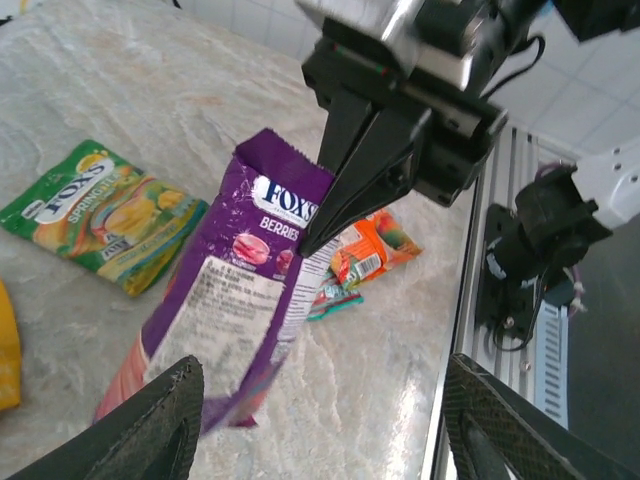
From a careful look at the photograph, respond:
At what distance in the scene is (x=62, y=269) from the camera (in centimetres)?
38.2

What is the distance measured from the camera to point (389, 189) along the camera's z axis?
21.7cm

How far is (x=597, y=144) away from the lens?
67.2cm

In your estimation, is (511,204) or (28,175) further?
(511,204)

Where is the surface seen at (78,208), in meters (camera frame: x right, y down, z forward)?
(-0.244, -0.034, 0.394)

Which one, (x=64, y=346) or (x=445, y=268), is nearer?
(x=64, y=346)

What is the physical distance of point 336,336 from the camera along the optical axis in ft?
1.35

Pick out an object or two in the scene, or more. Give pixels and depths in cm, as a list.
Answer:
- purple packet (227, 294): 15.9 cm

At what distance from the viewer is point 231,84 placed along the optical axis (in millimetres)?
586

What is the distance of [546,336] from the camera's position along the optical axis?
18.58 inches

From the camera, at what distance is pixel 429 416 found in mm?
388

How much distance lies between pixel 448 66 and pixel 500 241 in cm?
37.2

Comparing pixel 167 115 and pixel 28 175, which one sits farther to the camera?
pixel 167 115

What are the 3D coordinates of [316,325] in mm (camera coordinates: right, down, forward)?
(-2, 88, 412)

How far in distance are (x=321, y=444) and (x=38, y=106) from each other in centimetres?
51.4

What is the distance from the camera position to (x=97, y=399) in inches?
13.00

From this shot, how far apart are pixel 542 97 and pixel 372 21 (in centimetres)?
64.9
